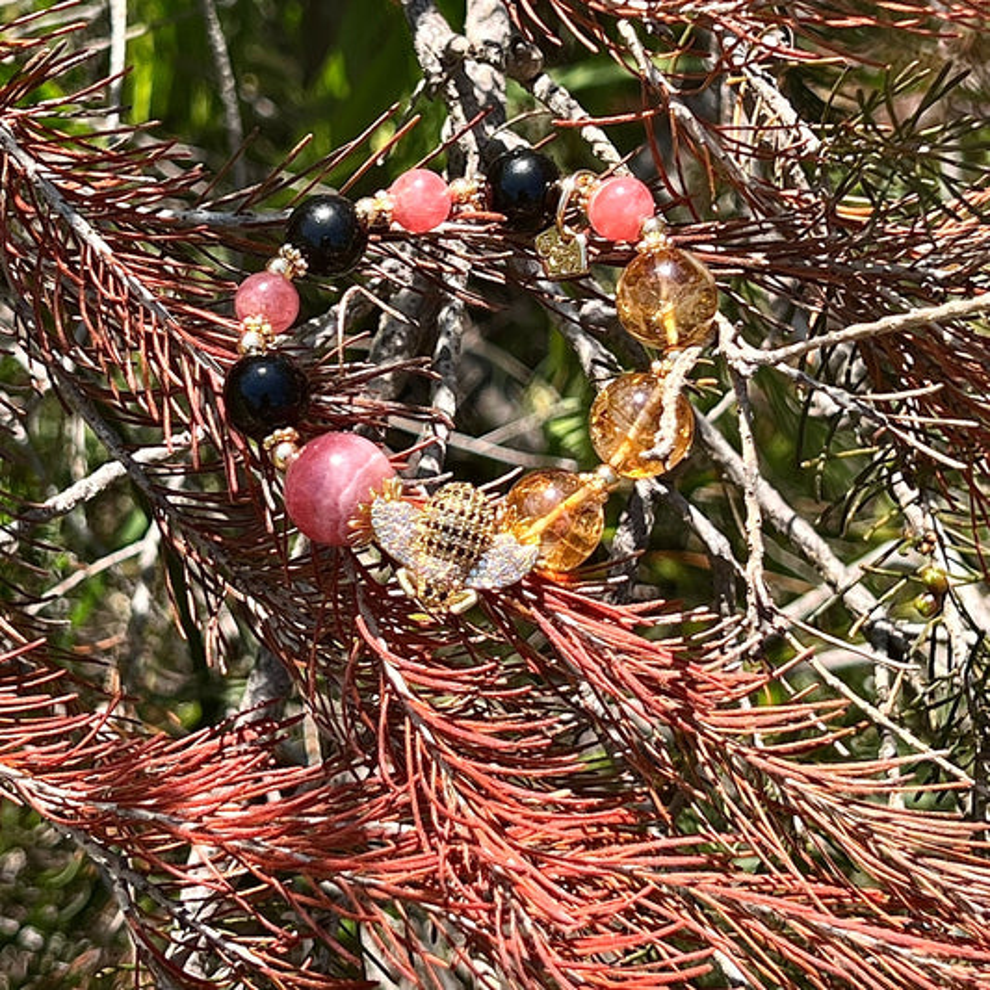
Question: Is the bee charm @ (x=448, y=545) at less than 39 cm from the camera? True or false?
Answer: true

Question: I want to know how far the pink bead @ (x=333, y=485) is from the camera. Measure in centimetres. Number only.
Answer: 26.1

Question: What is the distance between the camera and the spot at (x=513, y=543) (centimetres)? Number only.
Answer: 26.6

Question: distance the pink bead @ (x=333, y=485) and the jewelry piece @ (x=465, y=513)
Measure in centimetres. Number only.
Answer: 1.7

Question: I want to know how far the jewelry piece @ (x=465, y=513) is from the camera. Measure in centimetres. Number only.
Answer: 26.5

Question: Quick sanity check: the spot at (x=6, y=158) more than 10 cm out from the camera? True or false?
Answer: true

